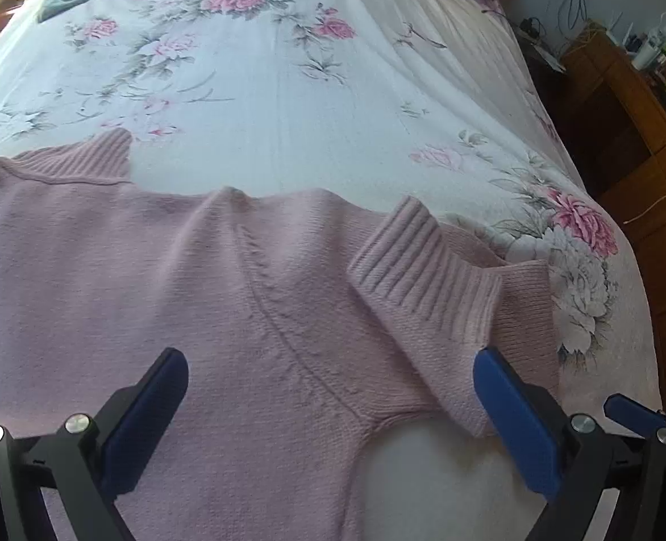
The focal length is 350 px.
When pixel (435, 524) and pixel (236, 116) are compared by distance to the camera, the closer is pixel (435, 524).
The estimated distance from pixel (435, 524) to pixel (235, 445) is 0.113 m.
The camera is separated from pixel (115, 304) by 0.168 m.
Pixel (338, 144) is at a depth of 0.423 m.
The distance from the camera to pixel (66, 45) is 0.445 m.
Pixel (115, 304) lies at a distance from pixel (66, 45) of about 0.698 m.
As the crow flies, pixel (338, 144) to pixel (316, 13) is 0.417 m.
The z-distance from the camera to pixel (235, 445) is 0.144 m.
